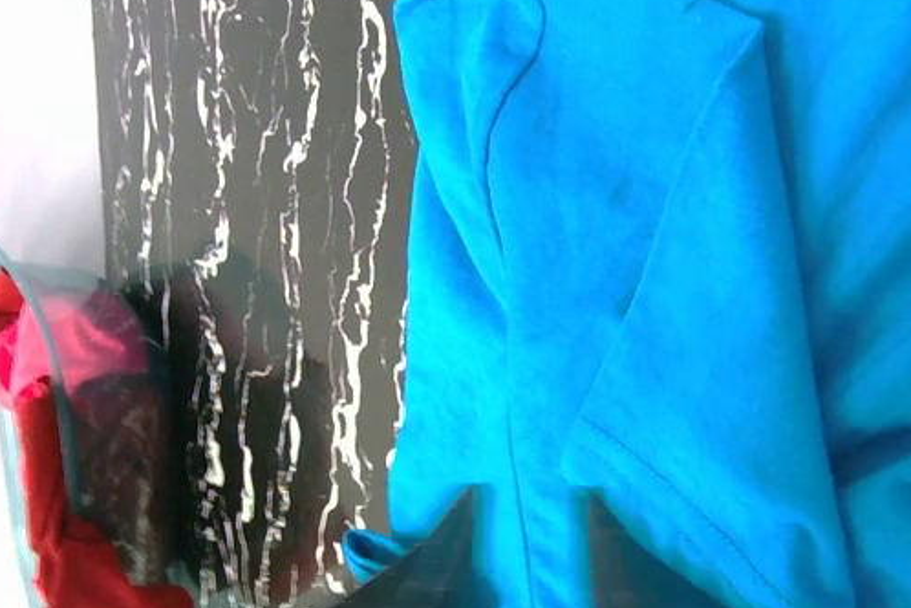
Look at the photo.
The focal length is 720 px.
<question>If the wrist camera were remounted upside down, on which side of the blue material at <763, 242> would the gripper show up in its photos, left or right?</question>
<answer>right</answer>
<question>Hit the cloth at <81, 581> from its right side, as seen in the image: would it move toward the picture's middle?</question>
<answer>no</answer>
